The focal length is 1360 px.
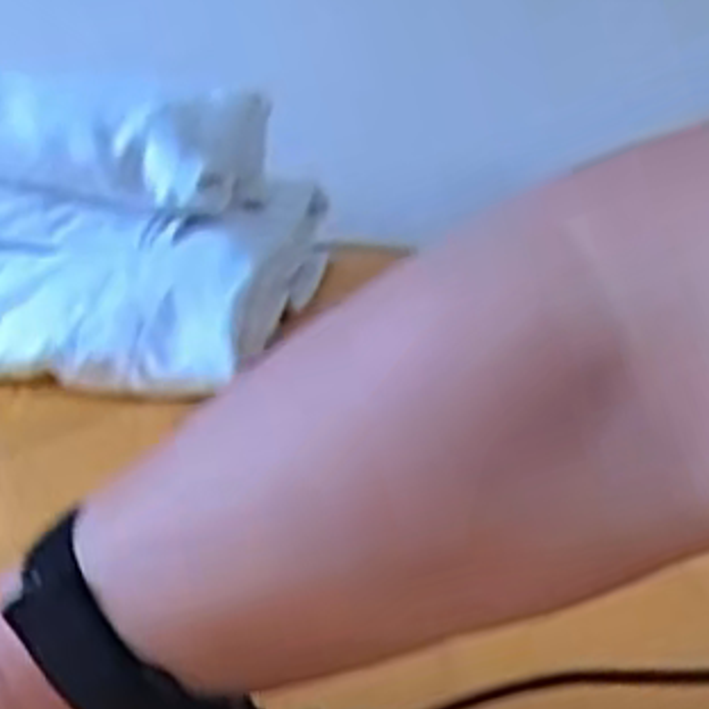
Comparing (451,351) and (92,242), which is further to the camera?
(92,242)

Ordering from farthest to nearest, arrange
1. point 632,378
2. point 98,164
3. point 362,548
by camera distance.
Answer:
point 98,164, point 362,548, point 632,378

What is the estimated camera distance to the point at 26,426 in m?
0.662

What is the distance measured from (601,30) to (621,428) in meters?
0.704

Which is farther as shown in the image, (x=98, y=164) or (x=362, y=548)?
(x=98, y=164)

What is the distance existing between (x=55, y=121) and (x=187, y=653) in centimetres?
47.2

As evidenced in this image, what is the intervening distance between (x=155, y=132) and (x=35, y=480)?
0.256 m

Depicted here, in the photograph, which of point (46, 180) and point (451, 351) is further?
point (46, 180)

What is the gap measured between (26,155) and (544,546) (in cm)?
49.4

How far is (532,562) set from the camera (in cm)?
33.1

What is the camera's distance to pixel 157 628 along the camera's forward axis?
35.5cm

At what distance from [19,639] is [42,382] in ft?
1.160

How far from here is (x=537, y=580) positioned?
34.0 centimetres

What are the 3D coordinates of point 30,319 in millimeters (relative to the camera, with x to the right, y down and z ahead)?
(-165, -18, 684)

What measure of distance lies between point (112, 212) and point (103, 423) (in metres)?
0.128

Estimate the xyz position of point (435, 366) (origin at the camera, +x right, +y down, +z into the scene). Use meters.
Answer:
(0.019, 0.003, 0.319)

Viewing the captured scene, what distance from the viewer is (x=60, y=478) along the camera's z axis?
1.995 ft

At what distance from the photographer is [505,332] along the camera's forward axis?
312mm

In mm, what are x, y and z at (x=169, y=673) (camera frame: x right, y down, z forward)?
(-50, 86, 364)

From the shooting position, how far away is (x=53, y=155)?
0.741 meters

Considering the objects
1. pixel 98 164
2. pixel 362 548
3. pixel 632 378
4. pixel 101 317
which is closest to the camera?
pixel 632 378

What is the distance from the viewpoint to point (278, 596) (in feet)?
1.126

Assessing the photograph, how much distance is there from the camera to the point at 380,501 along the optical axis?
1.074ft
